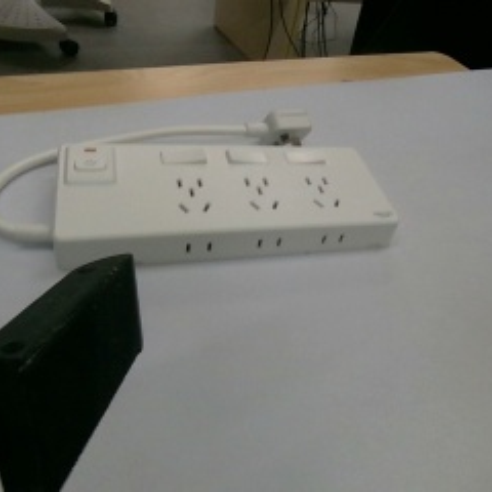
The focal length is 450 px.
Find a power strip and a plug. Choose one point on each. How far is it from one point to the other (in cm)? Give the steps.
Power strip: at (169, 203), depth: about 26.5 cm
Plug: at (290, 126), depth: about 34.4 cm
Offset in the image plane: about 10.0 cm
Depth offset = 34.4 - 26.5 = 7.9 cm
Straight-line distance = sqrt(offset in the image plane^2 + depth offset^2) = sqrt(10.0^2 + 7.9^2) = 12.7 cm
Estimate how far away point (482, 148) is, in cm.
45.8
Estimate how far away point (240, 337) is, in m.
0.240
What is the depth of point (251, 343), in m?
0.239
